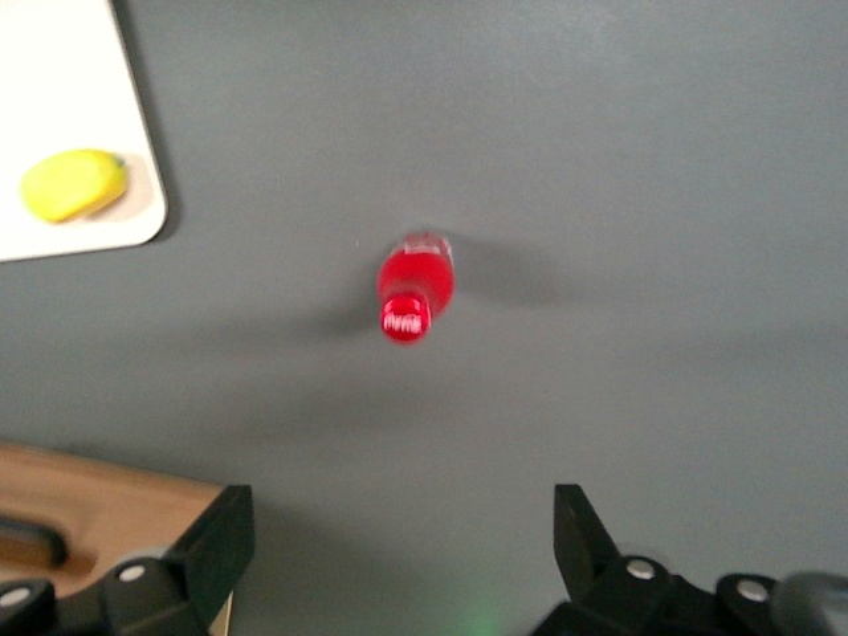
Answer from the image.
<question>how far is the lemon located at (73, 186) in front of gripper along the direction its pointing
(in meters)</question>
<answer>0.255</answer>
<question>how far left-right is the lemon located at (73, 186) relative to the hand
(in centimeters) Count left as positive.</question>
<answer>+26.9</answer>
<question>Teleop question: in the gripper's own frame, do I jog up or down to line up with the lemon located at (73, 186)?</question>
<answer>up</answer>
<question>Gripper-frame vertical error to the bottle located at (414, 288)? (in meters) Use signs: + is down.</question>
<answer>-0.053</answer>
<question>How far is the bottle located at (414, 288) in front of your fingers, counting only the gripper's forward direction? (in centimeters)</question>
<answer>14.3</answer>
